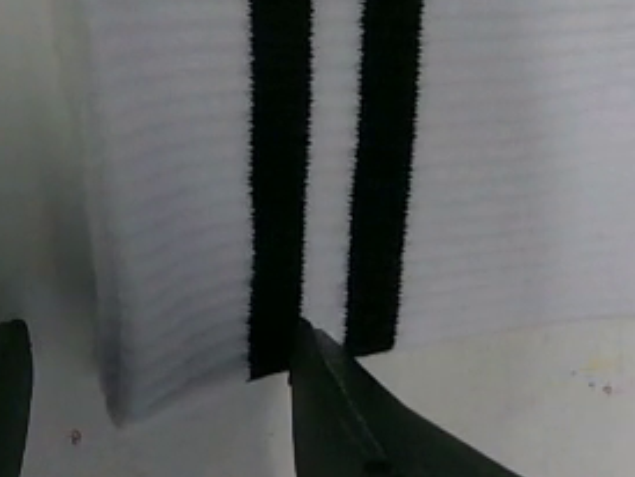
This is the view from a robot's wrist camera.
What is the distance between the camera and the point at (515,431) (inches)? Leave out the unit.
7.6
Out of the point at (575,464) and the point at (404,221), which one is the farther away?
point at (575,464)
depth from camera for the point at (599,142)
Answer in inches. Leave out the unit.
6.6
Give the 3D distance separating the point at (599,142) and the point at (575,464). Answer in inches. Leave out the unit.
2.9
